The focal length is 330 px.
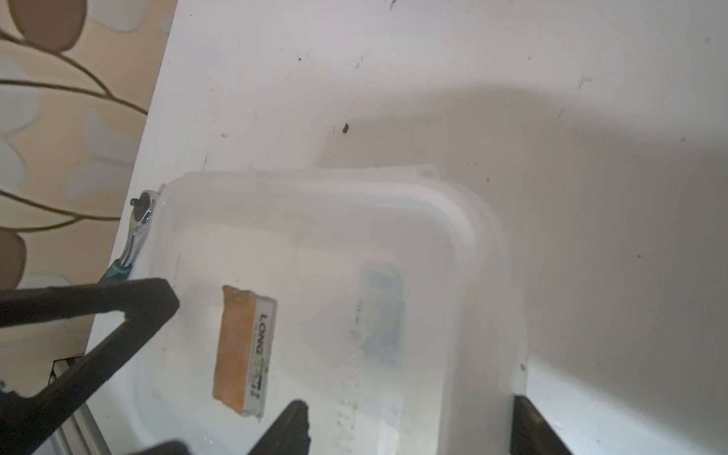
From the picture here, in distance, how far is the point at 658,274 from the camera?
0.373 feet

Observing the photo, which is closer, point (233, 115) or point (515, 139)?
point (515, 139)

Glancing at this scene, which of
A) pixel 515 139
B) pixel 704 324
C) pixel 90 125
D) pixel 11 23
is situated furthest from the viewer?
pixel 90 125

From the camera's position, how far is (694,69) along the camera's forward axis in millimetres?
114

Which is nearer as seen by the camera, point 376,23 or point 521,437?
point 521,437

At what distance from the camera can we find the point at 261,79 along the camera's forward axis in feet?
0.921

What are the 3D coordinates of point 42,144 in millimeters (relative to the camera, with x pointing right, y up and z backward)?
(-363, 88, -427)

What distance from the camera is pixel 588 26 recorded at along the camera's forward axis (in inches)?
5.47

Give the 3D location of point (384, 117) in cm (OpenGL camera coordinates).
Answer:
(1.4, 6.2, -20.1)

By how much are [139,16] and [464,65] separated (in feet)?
1.506

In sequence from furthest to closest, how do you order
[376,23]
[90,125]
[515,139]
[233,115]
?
[90,125] > [233,115] > [376,23] > [515,139]

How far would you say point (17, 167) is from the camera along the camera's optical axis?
419 millimetres

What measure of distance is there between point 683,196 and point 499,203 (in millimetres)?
68

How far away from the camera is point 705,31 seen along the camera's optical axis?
11.4 cm

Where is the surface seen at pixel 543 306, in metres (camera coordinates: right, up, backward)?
(0.079, -0.032, -0.136)

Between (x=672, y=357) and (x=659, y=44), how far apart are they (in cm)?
11.5

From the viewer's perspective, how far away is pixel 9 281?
44.4cm

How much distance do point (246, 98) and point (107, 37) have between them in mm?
277

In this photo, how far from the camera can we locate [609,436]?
11.7cm

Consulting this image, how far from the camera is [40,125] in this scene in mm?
422

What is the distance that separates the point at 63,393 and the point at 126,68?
0.419m

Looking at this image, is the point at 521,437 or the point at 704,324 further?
the point at 704,324

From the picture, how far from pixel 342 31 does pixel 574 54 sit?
0.151 m
